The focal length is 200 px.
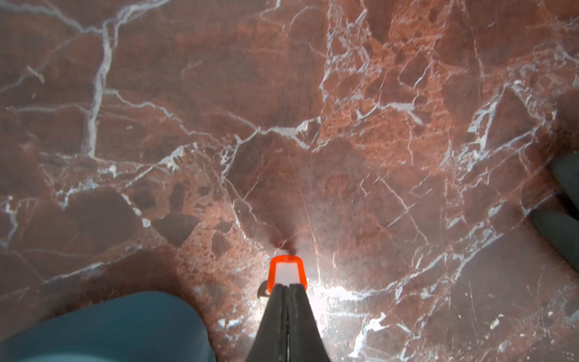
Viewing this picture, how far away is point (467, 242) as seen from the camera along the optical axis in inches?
6.48

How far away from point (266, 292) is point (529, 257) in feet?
0.722

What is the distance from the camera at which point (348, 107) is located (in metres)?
0.149

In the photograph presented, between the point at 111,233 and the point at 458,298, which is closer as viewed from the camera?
the point at 111,233

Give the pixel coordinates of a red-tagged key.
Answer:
(287,271)

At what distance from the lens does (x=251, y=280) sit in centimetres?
15.3

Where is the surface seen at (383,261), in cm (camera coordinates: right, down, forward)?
(7.5, 6.0, 16.0)

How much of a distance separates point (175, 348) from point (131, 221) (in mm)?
83

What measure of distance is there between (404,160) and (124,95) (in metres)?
0.204

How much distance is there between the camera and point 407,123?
15.3 centimetres

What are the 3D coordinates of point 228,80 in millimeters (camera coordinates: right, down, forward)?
(-41, -64, 141)

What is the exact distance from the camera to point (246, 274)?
153mm

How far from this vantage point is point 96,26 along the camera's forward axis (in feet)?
0.434

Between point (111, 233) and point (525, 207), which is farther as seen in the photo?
point (525, 207)

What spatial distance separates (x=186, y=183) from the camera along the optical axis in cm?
14.4

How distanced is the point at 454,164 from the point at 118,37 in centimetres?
25.5

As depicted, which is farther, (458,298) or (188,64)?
(458,298)

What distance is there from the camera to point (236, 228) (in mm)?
149
